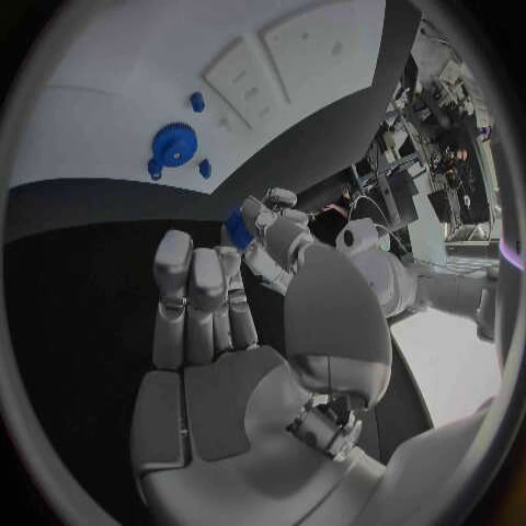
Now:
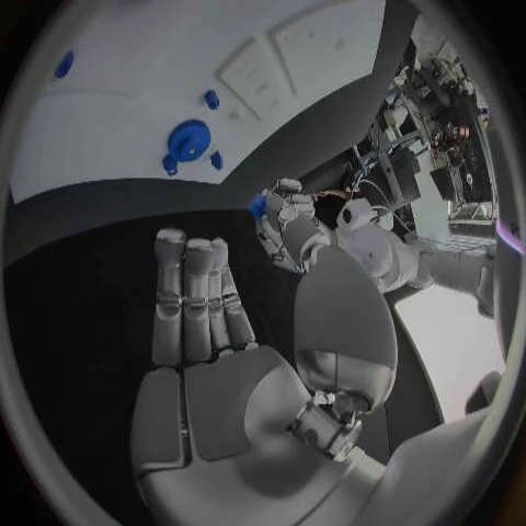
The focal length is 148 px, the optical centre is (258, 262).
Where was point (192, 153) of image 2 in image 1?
[177, 159]
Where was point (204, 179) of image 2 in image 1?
[192, 187]
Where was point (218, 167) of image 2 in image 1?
[207, 175]
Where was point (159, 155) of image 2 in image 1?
[143, 157]
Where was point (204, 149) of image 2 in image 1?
[190, 155]
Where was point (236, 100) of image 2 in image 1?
[223, 104]
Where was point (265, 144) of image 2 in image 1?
[258, 155]
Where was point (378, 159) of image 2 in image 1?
[377, 181]
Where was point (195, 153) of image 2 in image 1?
[181, 159]
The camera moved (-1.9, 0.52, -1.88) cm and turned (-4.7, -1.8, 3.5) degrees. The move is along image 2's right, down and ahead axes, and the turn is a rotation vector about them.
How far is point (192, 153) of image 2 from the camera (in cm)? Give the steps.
Match in image 1: (177, 159)
Lens distortion: too large to triangulate
Estimated depth ≈ 17.1 cm
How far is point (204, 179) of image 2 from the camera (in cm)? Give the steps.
Match in image 1: (192, 187)
Lens distortion: too large to triangulate
Estimated depth ≈ 28.2 cm
